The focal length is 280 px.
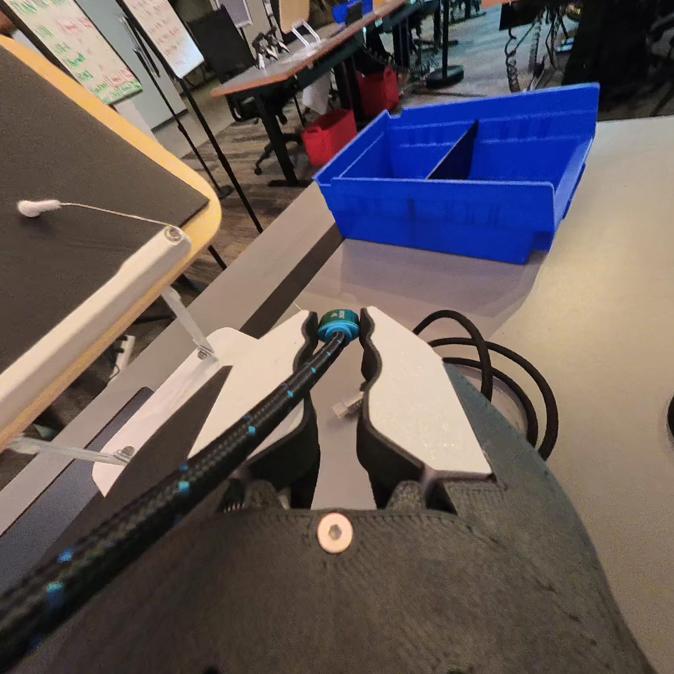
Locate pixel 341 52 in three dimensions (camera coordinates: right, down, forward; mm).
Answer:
(34, -2066, 2050)

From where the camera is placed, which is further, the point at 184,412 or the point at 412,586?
the point at 184,412

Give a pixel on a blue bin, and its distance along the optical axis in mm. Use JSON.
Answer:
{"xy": [456, 215], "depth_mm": 319}

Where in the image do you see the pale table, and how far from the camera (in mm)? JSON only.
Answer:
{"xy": [583, 328], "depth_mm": 268}

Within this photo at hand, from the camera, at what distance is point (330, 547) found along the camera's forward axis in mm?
49

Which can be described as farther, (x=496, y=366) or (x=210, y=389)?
(x=496, y=366)

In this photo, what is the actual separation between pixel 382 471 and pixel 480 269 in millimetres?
340

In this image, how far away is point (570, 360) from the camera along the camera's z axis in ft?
0.832

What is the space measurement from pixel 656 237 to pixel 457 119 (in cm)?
29.7

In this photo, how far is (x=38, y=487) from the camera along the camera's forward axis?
33.2cm

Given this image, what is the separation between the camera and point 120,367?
130.2 cm

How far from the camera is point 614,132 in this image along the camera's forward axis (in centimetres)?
43.4

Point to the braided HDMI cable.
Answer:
(255, 419)

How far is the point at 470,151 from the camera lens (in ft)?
1.394

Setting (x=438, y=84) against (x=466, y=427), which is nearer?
(x=466, y=427)

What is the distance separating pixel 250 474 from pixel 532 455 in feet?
0.212

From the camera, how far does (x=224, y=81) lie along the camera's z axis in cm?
230.3

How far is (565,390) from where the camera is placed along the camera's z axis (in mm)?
240

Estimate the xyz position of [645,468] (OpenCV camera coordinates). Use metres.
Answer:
(0.215, 0.092, 0.197)

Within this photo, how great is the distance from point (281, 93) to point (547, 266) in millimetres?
2472
